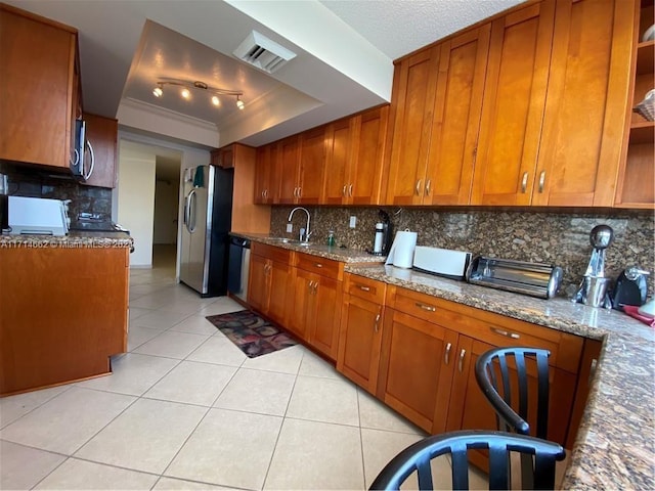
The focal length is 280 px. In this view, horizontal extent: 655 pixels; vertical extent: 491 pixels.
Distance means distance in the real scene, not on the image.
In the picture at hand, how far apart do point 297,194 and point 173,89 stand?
1.80 m

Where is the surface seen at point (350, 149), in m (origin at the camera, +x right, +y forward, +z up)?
(0.21, 2.56, 0.88)

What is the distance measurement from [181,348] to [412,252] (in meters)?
2.08

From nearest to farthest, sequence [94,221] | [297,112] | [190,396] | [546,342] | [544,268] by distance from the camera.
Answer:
[546,342] → [544,268] → [190,396] → [297,112] → [94,221]

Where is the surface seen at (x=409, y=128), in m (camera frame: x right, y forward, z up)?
(0.62, 2.08, 0.88)

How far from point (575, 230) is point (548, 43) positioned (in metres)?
1.02

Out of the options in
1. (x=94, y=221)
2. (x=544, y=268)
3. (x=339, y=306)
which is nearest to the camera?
(x=544, y=268)

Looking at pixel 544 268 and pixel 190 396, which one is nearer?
pixel 544 268

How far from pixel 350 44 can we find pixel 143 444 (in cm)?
261

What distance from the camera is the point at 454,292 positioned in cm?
145

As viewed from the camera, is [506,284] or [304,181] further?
[304,181]

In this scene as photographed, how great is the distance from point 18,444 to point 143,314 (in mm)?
1814

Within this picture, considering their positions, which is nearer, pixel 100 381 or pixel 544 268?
pixel 544 268

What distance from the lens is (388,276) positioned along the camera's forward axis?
5.76 ft

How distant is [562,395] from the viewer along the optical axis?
110 centimetres

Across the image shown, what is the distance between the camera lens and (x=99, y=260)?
1.81m

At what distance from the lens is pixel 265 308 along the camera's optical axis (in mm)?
3102

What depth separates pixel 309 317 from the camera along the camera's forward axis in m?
2.47

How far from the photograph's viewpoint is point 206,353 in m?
2.30

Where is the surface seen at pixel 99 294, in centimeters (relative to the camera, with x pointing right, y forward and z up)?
(-151, 184, -32)

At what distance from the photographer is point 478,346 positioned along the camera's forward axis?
1.34 metres

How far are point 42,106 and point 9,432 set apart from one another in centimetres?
172

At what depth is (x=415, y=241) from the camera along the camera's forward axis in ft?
7.06
